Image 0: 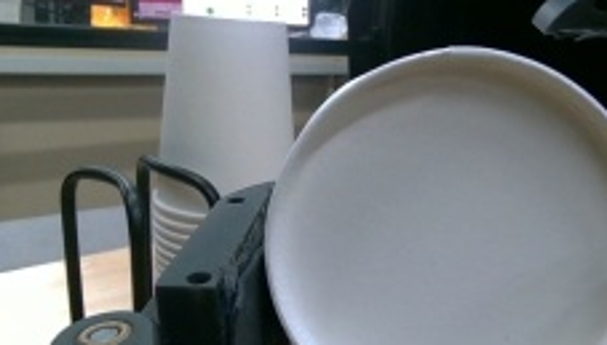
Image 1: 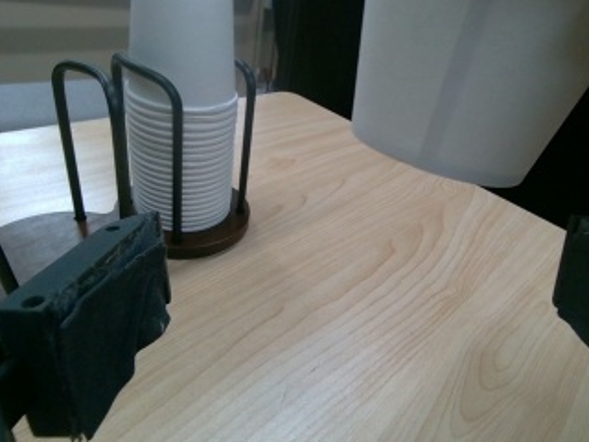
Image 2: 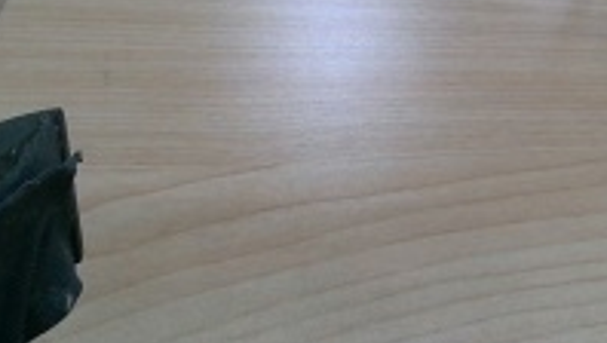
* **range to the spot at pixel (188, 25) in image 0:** 26.8 cm
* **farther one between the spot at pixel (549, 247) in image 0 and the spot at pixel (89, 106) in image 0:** the spot at pixel (89, 106) in image 0
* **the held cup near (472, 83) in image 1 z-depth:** 8.5 cm
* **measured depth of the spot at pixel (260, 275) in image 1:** 30.3 cm
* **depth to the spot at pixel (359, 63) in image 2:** 20.5 cm
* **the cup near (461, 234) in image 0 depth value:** 8.8 cm
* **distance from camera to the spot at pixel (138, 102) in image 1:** 26.2 cm
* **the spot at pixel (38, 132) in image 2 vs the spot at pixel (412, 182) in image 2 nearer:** the spot at pixel (38, 132) in image 2
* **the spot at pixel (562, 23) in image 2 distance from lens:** 23.7 cm
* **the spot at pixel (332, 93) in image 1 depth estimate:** 167.6 cm
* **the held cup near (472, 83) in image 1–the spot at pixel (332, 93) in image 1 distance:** 167.4 cm
